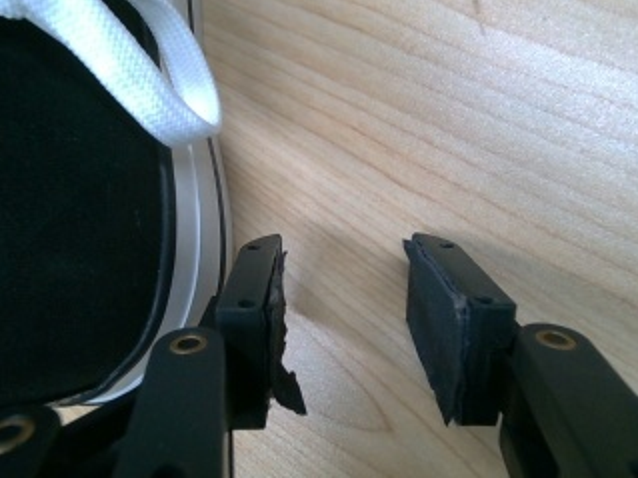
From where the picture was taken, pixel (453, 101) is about 4.3 in away.
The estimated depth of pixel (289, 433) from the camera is 4.7 in.
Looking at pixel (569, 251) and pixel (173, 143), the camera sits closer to pixel (173, 143).
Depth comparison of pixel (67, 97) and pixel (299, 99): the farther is pixel (299, 99).
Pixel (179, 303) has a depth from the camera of 3.8 in.
